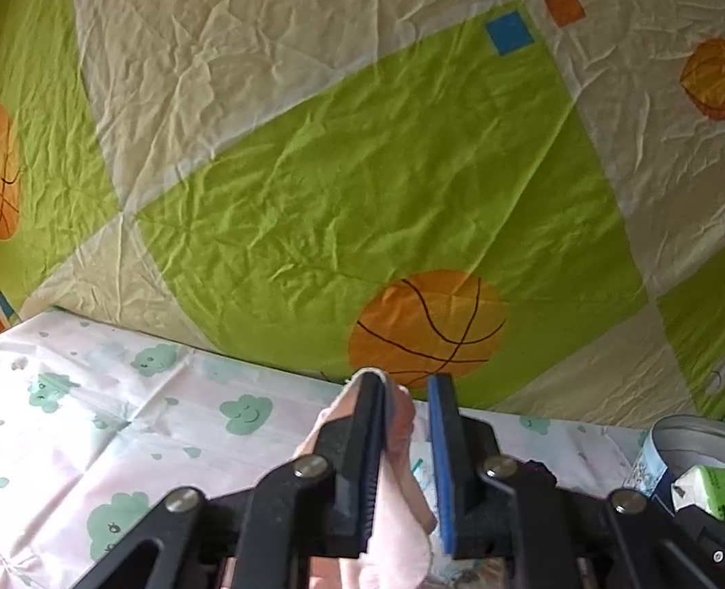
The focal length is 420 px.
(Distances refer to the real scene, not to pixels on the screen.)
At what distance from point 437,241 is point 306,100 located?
0.550 ft

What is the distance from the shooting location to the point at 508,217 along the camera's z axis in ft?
1.154

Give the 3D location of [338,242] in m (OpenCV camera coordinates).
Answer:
(-0.021, -0.045, 0.361)

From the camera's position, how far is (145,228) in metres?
0.362

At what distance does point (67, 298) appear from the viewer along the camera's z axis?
1.331 ft

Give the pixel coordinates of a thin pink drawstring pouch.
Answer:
(394,532)

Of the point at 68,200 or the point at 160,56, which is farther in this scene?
the point at 68,200

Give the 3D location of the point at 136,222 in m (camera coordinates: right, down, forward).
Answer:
(-0.221, -0.068, 0.360)

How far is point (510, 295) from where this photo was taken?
1.239ft

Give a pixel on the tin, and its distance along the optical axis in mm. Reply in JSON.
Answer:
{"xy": [711, 429], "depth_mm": 352}

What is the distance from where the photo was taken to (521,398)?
1.480 ft

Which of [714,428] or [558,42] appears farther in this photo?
[714,428]

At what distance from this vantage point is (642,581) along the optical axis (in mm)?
41

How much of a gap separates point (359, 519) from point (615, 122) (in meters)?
0.410

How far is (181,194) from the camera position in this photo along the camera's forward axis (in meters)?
0.350

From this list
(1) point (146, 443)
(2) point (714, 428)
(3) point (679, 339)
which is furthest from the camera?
(3) point (679, 339)

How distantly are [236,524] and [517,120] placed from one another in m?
0.363

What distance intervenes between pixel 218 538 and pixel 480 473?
0.174 feet

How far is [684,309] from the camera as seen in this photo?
409 millimetres
